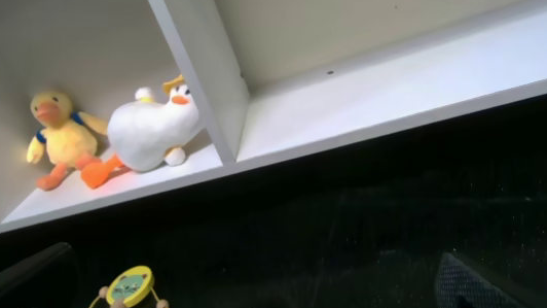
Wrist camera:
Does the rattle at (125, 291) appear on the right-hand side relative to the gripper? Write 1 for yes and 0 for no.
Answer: 0
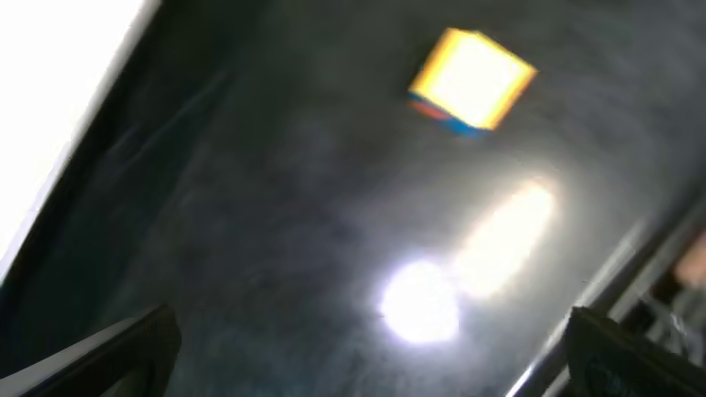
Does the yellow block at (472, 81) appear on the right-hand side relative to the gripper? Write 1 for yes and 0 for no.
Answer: 1
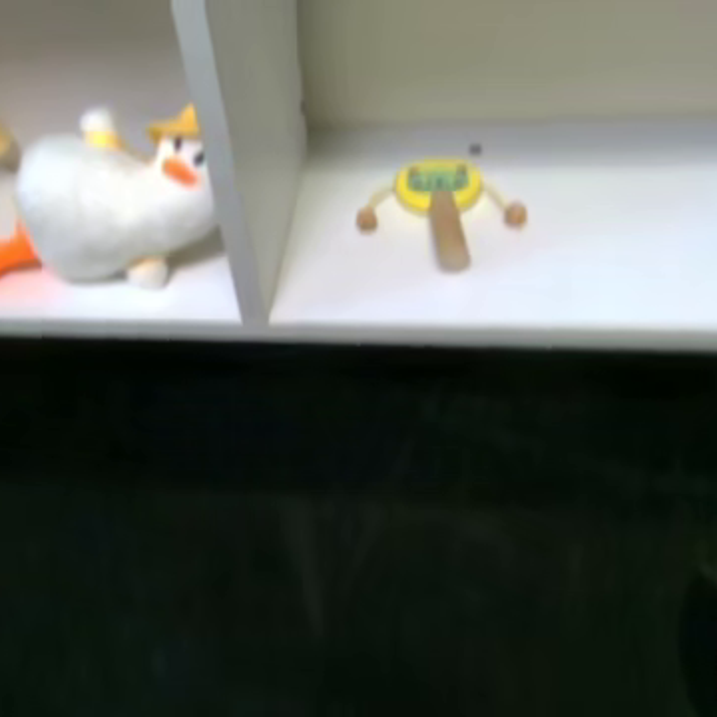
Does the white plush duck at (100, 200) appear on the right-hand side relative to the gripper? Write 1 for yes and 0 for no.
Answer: 0
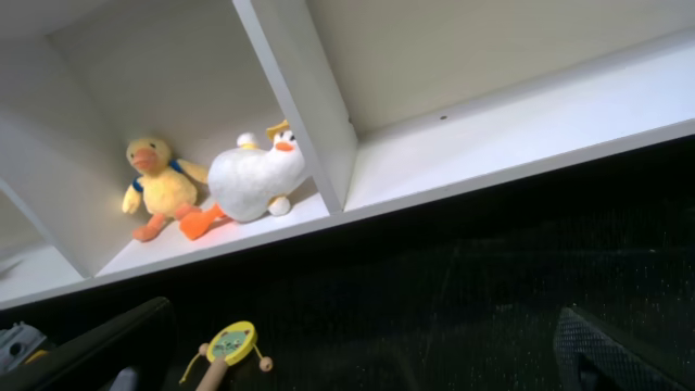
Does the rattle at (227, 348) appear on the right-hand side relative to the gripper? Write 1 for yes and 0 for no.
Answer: 0
